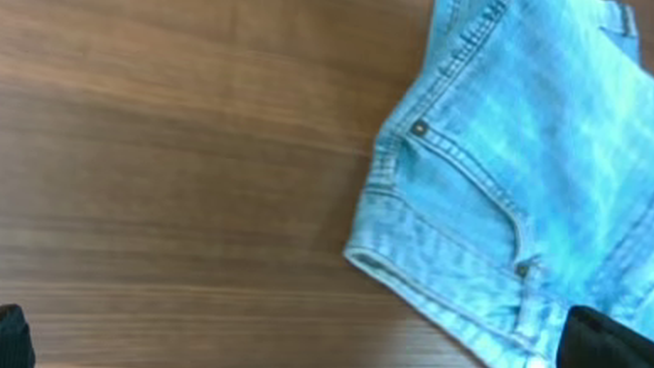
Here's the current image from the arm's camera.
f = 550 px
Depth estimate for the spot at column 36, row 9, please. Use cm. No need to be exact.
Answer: 26 centimeters
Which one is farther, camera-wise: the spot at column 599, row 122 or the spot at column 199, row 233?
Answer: the spot at column 599, row 122
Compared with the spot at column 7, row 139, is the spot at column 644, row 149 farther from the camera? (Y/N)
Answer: Y
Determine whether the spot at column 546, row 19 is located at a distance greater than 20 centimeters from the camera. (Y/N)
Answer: Y
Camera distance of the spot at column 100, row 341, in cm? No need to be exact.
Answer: 23 centimeters
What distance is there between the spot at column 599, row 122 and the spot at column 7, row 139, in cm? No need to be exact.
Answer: 34 centimeters
